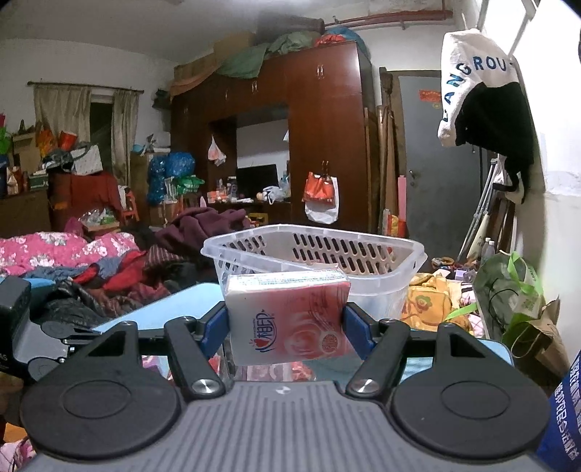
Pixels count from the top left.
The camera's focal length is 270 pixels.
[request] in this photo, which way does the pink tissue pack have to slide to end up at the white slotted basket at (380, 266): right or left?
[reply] right
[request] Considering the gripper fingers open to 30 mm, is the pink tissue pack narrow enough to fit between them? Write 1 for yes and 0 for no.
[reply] 0
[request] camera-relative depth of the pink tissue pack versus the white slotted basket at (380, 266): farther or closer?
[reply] closer
